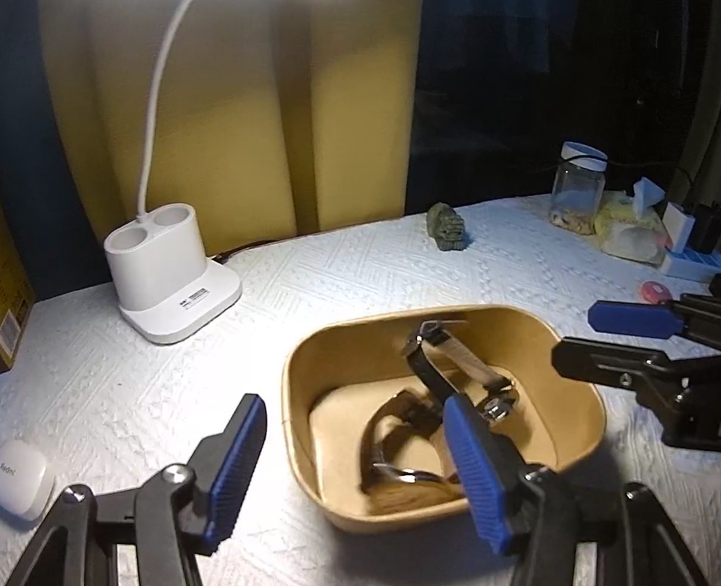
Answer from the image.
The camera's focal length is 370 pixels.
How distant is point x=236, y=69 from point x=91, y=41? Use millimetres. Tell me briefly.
About 138 millimetres apart.

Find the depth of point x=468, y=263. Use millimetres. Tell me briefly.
369 millimetres from the camera.

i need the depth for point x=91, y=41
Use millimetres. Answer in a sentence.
Point x=91, y=41 sits about 186 millimetres away.

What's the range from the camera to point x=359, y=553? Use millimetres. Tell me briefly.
153 millimetres or so.

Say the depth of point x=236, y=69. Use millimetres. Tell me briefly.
Somewhere near 272 millimetres.

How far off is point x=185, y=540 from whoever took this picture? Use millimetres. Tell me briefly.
Depth: 56 millimetres.

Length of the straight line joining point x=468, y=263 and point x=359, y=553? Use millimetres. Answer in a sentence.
It comes to 293 millimetres.

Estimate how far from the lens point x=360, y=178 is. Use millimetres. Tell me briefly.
391 millimetres from the camera.

